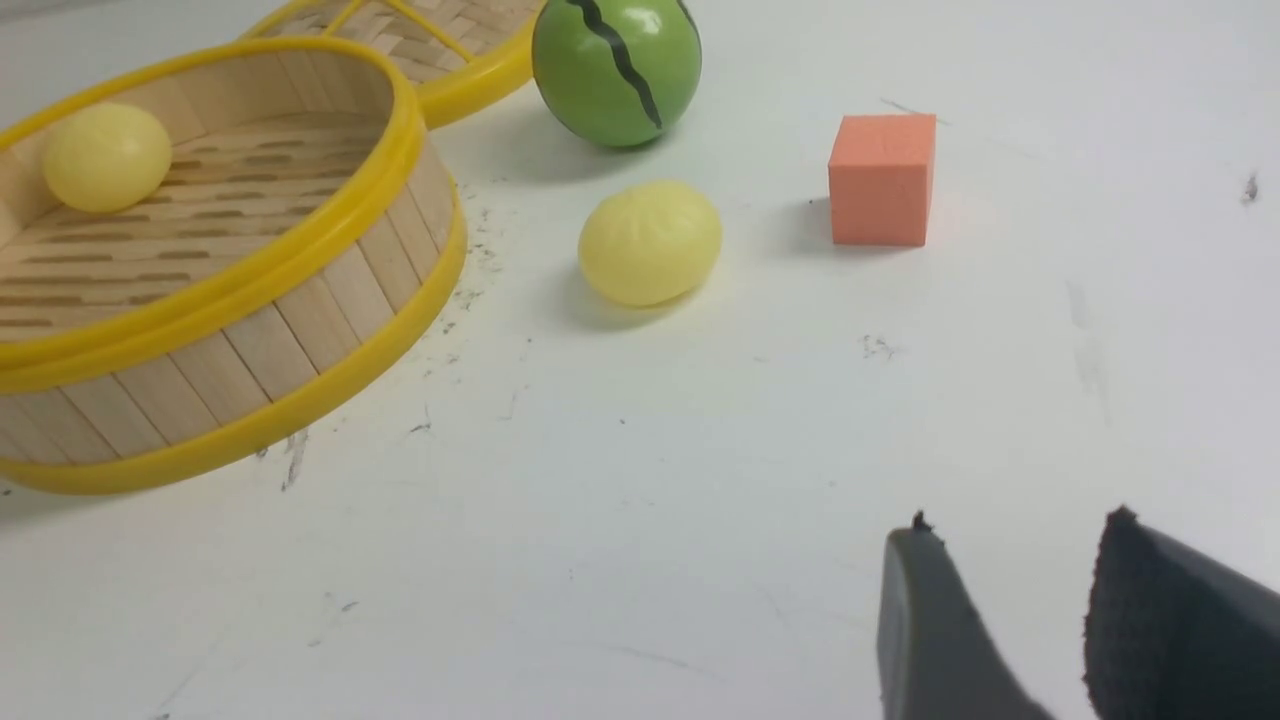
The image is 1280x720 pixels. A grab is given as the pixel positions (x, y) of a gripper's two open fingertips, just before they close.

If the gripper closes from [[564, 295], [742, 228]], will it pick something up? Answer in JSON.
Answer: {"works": true}

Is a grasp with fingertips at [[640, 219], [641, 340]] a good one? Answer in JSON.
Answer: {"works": true}

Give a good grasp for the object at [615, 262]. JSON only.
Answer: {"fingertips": [[566, 271], [754, 258]]}

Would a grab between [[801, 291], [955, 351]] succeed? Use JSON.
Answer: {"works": false, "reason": "misses"}

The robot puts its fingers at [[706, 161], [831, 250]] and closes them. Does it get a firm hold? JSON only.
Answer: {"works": false, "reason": "slips"}

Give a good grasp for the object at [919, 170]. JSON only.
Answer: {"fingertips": [[809, 169], [947, 275]]}

